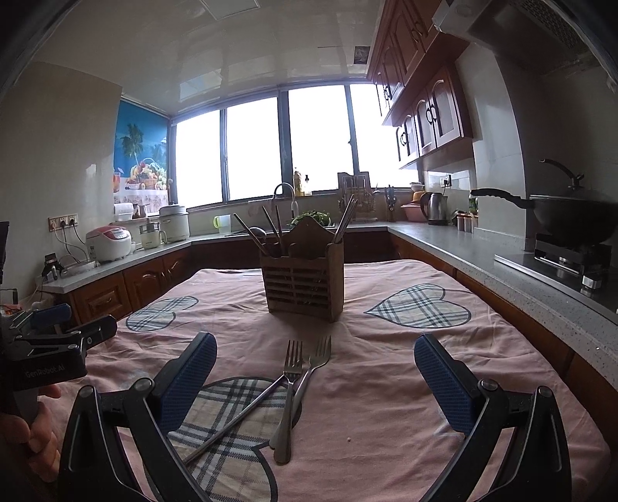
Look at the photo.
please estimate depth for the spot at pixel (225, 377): 266 millimeters
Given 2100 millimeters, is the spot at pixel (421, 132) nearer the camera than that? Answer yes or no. Yes
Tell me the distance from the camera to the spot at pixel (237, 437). 176 millimeters
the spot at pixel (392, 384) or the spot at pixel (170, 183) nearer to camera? The spot at pixel (392, 384)
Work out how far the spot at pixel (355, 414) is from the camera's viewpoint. 202 millimeters
